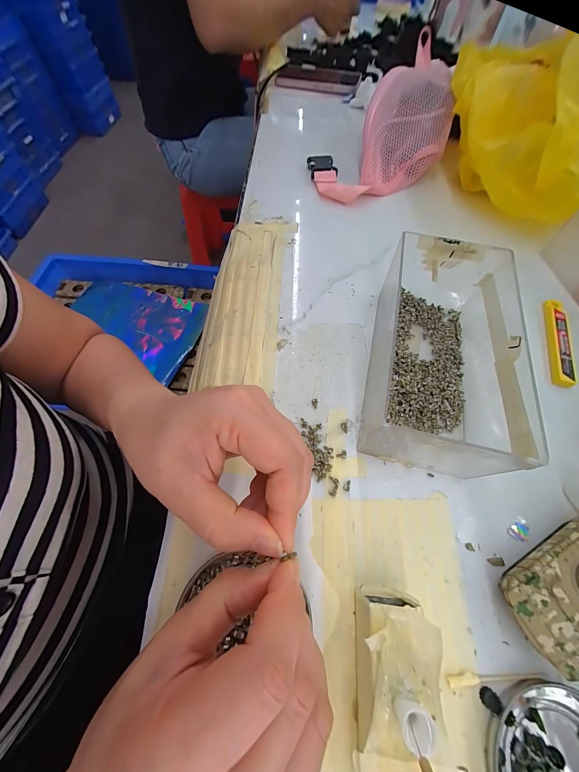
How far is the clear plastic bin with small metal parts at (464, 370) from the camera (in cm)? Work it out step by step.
Edges: (452, 239), (454, 476)
Physical size ≈ 19.2 cm
Apparent size = √((454 − 452)² + (476 − 239)²) = 237 px
Focal length ≈ 270 px
Distance from the camera = focal length × physical size / apparent size = 270 × 19.2 / 237 = 21.9 cm
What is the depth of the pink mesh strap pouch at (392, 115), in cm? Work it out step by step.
Edges: (447, 65), (341, 203)
Physical size ≈ 24.3 cm
Apparent size = √((447 − 341)² + (203 − 65)²) = 174 px
Distance from the camera = focal length × physical size / apparent size = 270 × 24.3 / 174 = 37.7 cm
